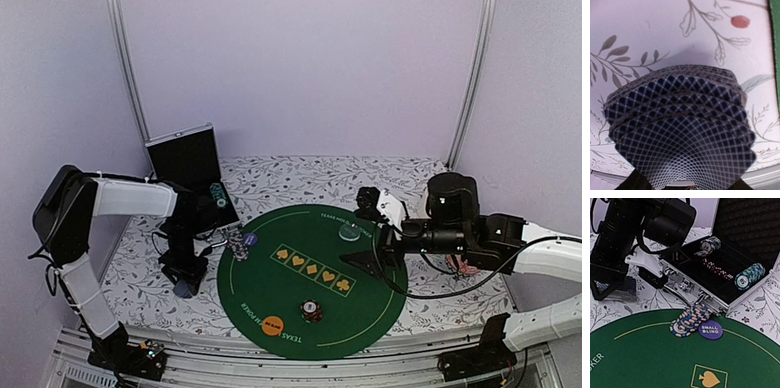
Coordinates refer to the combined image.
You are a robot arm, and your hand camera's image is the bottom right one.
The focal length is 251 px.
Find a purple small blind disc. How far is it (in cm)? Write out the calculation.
Pixel: (710, 330)
Edges: (703, 322), (719, 338)
Span in the image = sqrt((719 - 703)^2 + (338 - 322)^2) = 23 px
True span ≈ 4.3 cm
Distance from the camera = focal length * true span / span in the image = 251 * 4.3 / 23 = 46.9 cm
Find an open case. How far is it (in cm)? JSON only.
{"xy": [752, 215], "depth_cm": 53.6}
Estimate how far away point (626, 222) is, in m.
0.331
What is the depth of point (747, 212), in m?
0.542
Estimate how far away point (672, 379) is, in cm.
38.1
